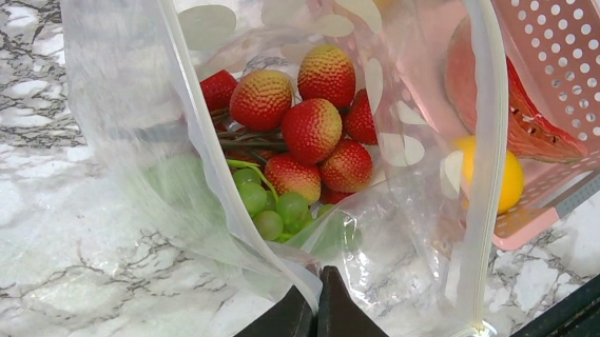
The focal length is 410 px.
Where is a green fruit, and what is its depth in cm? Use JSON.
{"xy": [268, 222], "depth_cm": 24.6}
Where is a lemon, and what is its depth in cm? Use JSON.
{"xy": [514, 177], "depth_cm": 33.5}
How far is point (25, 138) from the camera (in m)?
0.28
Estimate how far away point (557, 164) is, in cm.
41.1
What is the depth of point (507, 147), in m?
0.37
